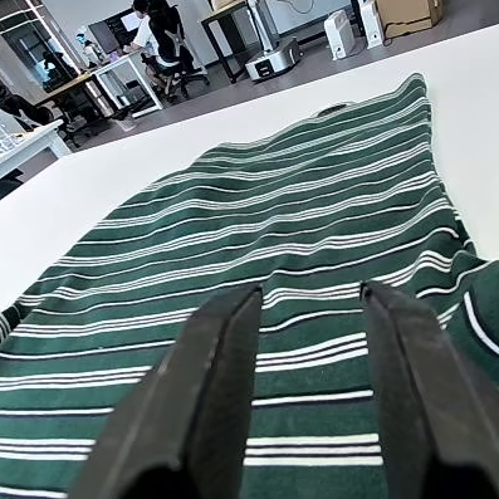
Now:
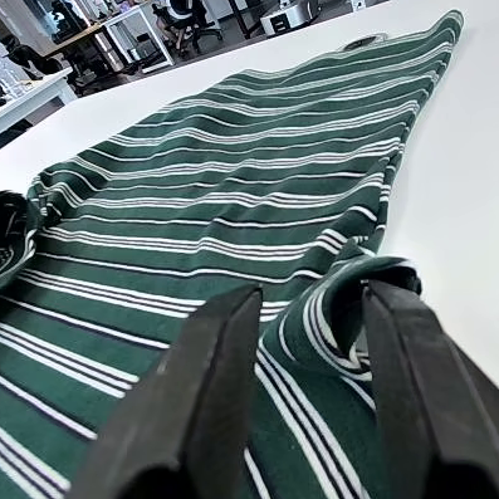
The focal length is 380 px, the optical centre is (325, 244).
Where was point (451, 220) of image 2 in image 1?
hidden
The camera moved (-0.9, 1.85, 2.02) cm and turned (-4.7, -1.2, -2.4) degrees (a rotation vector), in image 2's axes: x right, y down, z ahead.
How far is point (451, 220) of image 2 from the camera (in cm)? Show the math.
Match in image 1: hidden, so can't triangulate
Depth ≈ 17.2 cm
